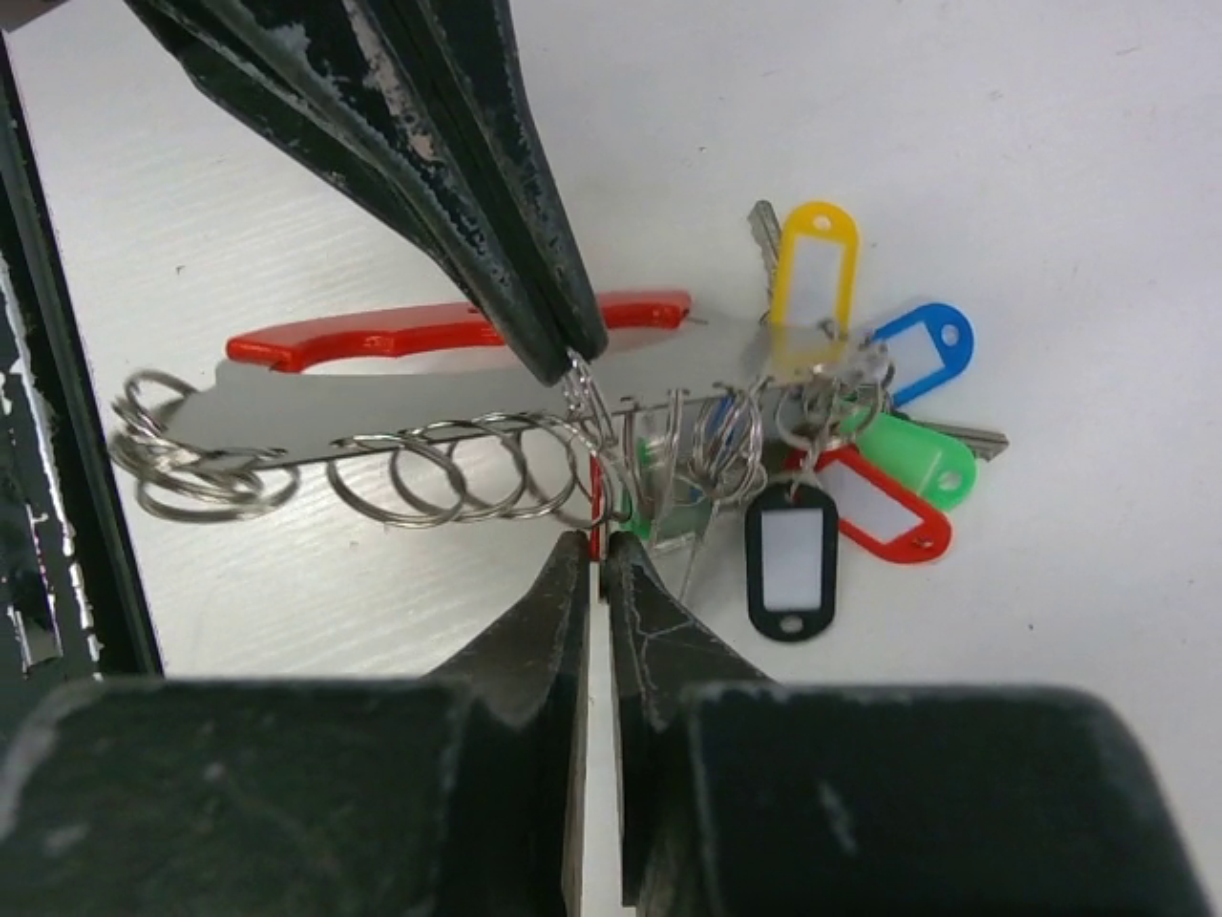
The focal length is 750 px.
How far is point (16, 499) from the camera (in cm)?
20.6
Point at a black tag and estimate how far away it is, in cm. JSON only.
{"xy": [791, 520], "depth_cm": 18.6}
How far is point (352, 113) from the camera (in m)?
0.080
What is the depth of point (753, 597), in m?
0.195
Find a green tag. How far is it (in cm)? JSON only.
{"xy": [930, 463], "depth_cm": 19.2}
